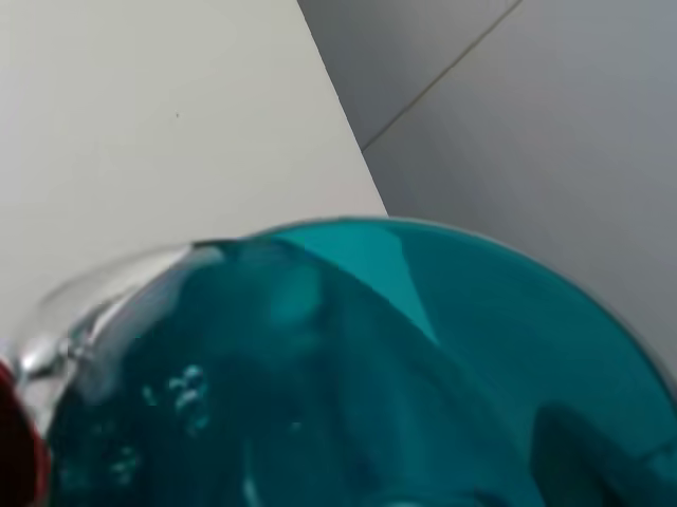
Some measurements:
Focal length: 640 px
Query: How far is the spot at (97, 210) from where the picture was taken (meters)? Answer in a sentence.
Result: The camera's distance to the spot at (97, 210) comes out to 0.317 meters.
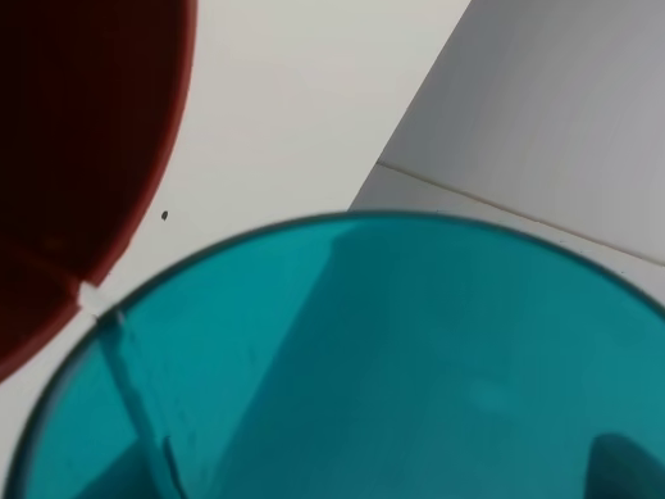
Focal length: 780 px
Query: How far is the spot at (356, 8) from where the picture was taken (meters)? Answer in a sentence.
Result: The camera's distance to the spot at (356, 8) comes out to 0.369 meters.
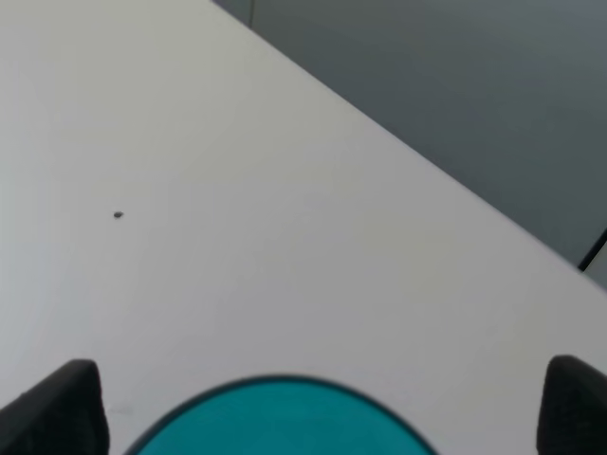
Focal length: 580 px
Query: How far is the spot at (500, 15) from where the picture was taken (meters)? Answer in a sentence.
Result: The camera's distance to the spot at (500, 15) comes out to 0.401 meters.
